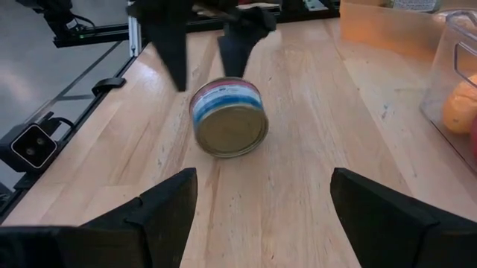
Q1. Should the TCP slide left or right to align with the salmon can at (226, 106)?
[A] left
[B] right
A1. A

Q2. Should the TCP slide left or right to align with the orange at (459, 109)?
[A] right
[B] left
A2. A

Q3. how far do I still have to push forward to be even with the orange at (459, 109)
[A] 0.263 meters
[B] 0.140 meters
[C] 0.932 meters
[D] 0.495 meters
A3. B

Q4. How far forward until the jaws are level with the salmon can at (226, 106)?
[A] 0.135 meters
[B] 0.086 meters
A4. A

